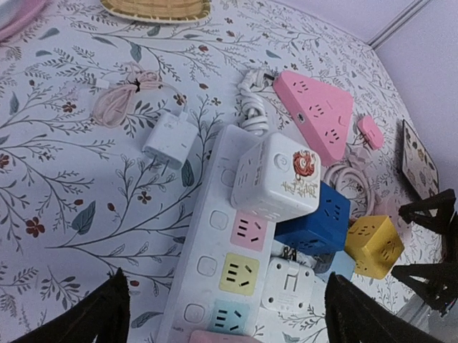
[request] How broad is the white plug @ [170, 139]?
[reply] 4cm.
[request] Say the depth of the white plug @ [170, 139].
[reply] 22cm.
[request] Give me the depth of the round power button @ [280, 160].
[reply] 18cm.
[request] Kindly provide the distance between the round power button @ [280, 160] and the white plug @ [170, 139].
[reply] 10cm.
